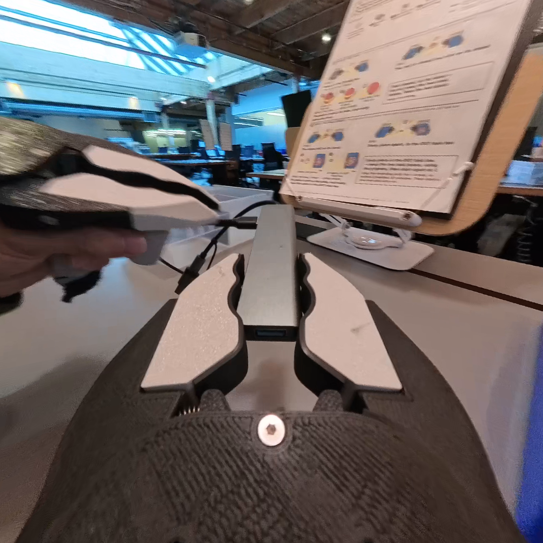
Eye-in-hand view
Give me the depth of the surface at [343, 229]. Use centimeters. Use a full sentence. The surface at [343, 229] appears at a camera distance of 55.1 centimeters.
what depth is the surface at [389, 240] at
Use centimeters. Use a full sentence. From the viewpoint of this photo, the surface at [389, 240] is 50.0 centimeters away.
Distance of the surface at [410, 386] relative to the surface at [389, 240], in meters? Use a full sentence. The 3D distance between the surface at [389, 240] and the surface at [410, 386] comes to 0.500 meters.
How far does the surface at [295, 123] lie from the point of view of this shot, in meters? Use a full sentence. Along the camera's viewing axis, the surface at [295, 123] is 1.898 meters out.
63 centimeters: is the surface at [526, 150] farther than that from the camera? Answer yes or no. Yes.
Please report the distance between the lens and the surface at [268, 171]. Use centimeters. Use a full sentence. The distance from the camera to the surface at [268, 171] is 241.1 centimeters.
